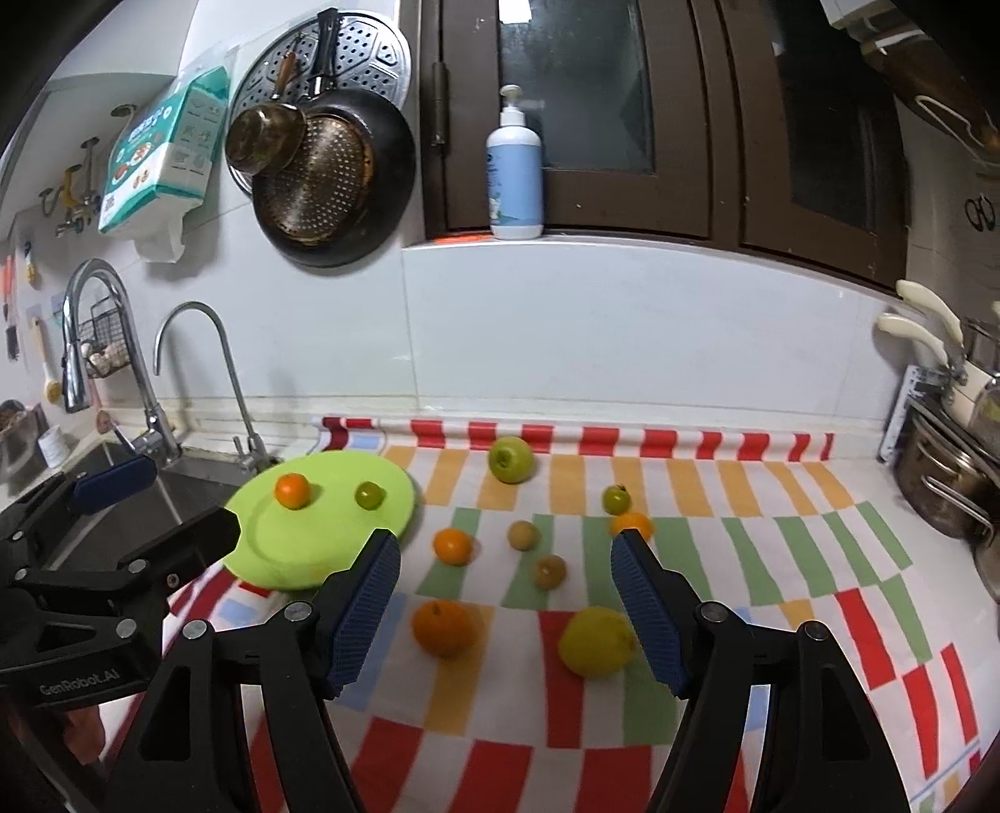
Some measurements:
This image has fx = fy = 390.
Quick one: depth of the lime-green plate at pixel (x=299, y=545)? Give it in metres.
roughly 0.321 metres
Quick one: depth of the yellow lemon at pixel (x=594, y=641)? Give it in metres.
roughly 0.203 metres
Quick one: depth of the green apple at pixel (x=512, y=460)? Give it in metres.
roughly 0.395 metres
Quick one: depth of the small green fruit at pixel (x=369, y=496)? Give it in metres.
roughly 0.363 metres
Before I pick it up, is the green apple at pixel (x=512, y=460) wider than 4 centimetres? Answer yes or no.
yes
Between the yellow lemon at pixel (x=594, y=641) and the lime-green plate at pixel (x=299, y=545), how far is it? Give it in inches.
roughly 11.0 inches
